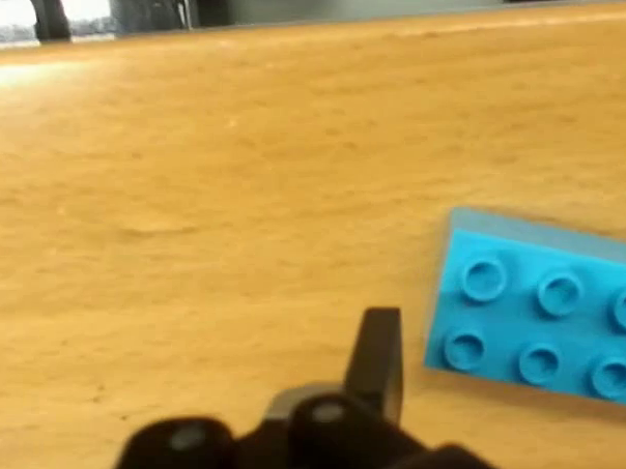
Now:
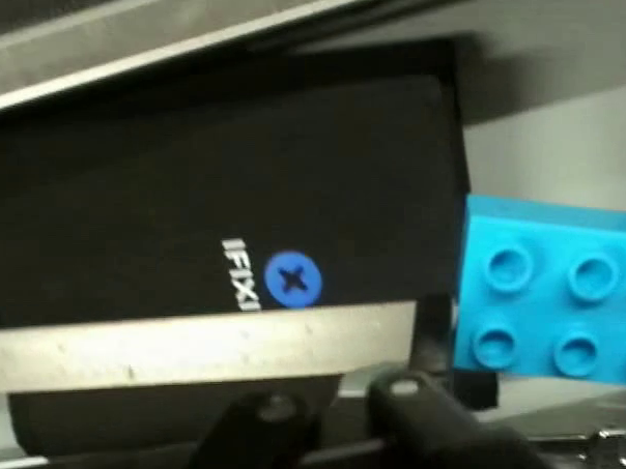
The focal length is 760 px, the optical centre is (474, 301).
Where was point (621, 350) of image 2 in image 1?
moved
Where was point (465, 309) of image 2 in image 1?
moved
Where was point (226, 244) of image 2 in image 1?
out of view
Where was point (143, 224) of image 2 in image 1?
out of view
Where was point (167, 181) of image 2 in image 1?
out of view
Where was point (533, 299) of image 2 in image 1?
moved
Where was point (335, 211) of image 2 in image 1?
out of view
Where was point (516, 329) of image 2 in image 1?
moved
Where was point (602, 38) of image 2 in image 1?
out of view
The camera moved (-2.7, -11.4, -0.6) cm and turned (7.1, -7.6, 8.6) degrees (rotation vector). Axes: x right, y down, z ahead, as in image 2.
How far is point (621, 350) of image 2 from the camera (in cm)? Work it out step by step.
In image 1: it moved, so can't triangulate
Depth ≈ 15.3 cm
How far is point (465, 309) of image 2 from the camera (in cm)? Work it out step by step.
In image 1: it moved, so can't triangulate
Depth ≈ 14.8 cm
